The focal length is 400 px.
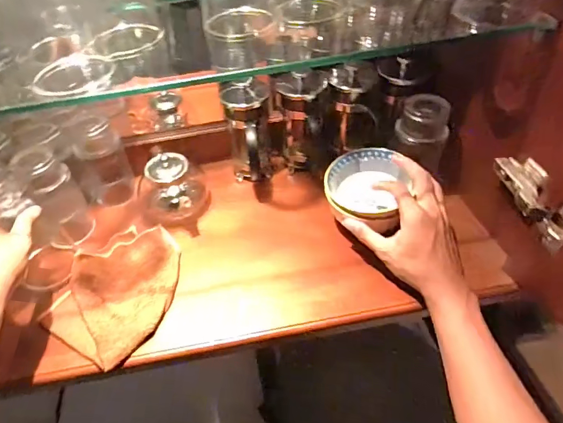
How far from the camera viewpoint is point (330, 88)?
0.587 metres

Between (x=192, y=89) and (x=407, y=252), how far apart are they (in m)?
0.553

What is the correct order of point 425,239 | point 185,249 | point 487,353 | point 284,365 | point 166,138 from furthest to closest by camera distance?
1. point 284,365
2. point 166,138
3. point 185,249
4. point 425,239
5. point 487,353

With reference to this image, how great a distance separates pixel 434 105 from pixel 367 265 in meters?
0.225

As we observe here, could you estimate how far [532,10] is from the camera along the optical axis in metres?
0.379

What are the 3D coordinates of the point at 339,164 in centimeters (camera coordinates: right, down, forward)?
(7.7, -6.5, 55.0)

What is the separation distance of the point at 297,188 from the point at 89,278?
32.2 cm

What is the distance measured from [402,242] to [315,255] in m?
0.119

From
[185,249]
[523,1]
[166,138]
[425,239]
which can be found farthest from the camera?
[166,138]

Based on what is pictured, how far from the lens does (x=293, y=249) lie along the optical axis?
0.549 m

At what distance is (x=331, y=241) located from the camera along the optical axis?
553 millimetres

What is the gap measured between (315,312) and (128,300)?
0.227m

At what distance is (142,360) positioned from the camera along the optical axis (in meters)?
0.441

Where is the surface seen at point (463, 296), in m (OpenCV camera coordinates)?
(0.187, 0.087, 0.439)

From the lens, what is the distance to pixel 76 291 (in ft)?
1.592

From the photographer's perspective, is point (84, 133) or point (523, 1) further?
point (84, 133)

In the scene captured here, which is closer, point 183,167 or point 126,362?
point 126,362

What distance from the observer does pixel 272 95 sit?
0.573 m

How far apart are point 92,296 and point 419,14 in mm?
515

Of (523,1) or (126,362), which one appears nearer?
(523,1)

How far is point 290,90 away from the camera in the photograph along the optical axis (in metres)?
0.572

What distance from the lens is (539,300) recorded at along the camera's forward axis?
481mm

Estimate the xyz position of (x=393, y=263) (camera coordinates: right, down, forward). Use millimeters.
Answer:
(126, 58, 474)
